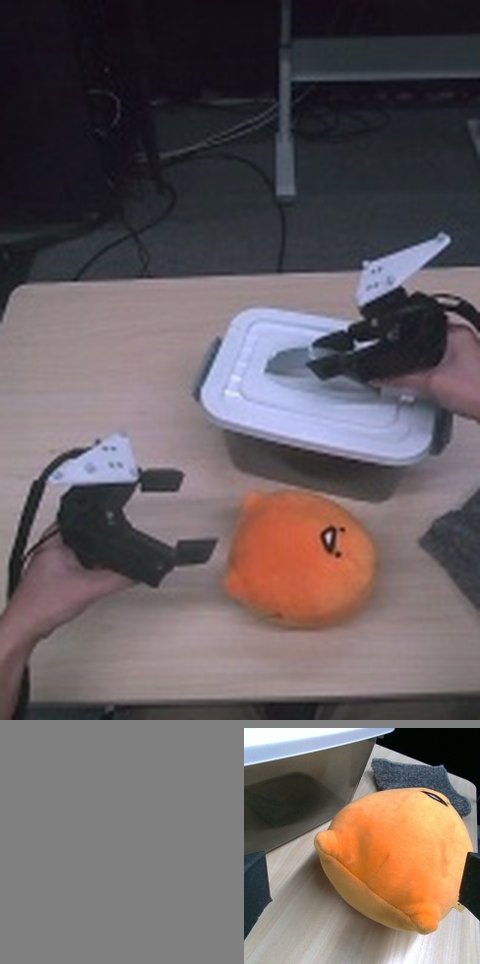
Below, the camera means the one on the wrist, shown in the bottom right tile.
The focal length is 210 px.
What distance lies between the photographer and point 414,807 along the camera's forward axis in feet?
0.551

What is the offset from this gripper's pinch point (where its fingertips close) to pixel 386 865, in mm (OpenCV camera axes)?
(16, 6, 35)

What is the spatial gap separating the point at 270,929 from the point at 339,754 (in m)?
0.180

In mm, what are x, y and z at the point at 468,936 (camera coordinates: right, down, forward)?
(109, 94, 227)

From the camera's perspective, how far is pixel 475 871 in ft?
0.309

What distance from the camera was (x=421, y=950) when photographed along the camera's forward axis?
204 millimetres

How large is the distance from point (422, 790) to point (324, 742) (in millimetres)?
95

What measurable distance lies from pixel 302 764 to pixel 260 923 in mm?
145

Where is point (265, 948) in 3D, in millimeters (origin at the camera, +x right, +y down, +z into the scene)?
(-79, 84, 168)

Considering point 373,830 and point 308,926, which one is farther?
point 308,926

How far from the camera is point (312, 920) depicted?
7.65 inches

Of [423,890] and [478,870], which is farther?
[423,890]

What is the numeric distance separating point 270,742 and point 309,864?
0.133 metres

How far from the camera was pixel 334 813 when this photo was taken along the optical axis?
11.34 inches

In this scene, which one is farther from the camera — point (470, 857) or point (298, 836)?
point (298, 836)

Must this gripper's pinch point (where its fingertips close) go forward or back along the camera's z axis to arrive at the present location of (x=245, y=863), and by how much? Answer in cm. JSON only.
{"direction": "back", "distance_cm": 4.2}

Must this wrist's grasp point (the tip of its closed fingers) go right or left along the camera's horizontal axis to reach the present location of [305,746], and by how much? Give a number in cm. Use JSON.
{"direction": "left", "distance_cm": 4.5}

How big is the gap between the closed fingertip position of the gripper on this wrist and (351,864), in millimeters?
45

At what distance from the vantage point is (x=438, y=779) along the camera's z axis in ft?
1.386

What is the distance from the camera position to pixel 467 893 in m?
0.099

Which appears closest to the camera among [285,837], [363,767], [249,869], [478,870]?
[249,869]

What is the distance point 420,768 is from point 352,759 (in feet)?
0.779

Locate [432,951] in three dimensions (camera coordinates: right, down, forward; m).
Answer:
(0.066, 0.100, 0.206)

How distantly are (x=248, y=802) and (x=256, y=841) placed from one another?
0.171ft

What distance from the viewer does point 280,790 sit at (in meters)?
0.189

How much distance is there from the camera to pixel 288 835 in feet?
0.793

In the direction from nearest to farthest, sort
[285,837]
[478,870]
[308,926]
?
[478,870] < [308,926] < [285,837]
